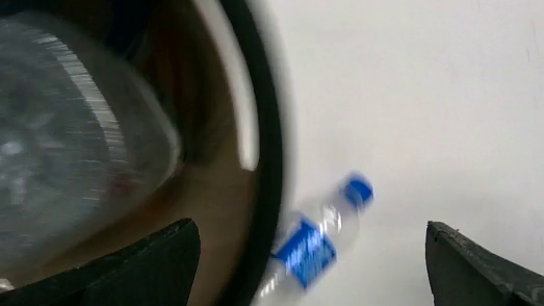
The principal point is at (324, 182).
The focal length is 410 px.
Operator: Measured from the gripper fingertips, where does the plastic bottle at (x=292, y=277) sit? Use centimetres and the camera axes x right, y up, z backward, and give x, y, z.
Robot: (-2.0, -5.9, -17.8)
Operator: Output the position of the small blue sticker minus the position of the fingertips, along camera axes x right, y up, z backward, in centimetres.
Robot: (-1.0, -3.9, -18.0)
